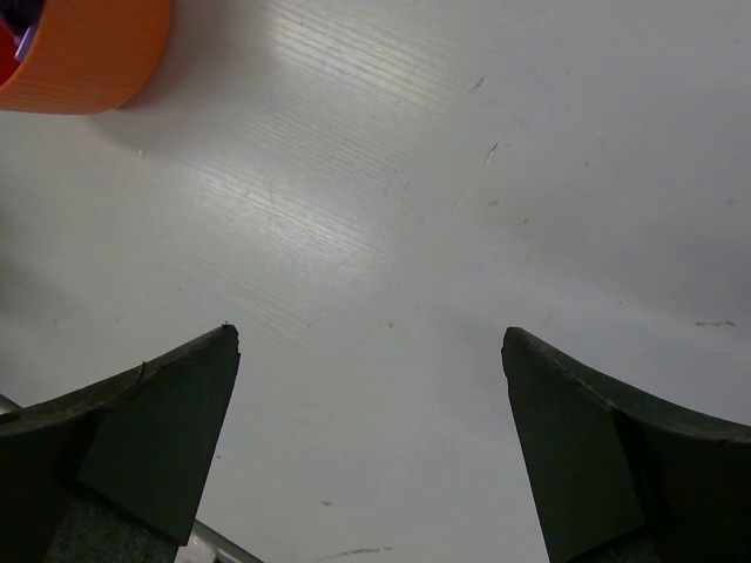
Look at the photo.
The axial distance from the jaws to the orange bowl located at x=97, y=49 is 6.5 inches.
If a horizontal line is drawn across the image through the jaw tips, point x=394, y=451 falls below it.
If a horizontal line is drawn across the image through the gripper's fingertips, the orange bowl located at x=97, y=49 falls above it.
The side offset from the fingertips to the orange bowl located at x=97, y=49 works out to 5.8 inches left.
